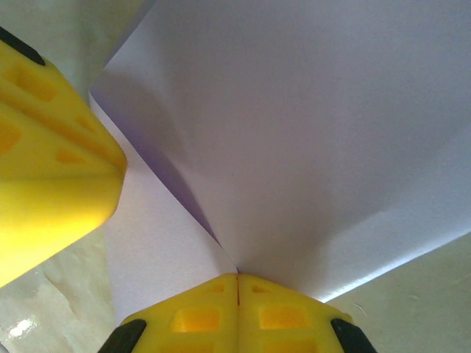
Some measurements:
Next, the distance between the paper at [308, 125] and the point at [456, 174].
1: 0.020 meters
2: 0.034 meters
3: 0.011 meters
2
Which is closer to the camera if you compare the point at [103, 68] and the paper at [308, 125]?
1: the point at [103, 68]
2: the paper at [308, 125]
2
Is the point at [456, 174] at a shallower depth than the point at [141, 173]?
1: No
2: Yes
2
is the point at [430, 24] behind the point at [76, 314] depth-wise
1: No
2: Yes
1
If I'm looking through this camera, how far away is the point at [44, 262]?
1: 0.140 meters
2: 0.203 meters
1
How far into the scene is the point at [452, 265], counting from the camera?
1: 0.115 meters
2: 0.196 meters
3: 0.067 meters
3
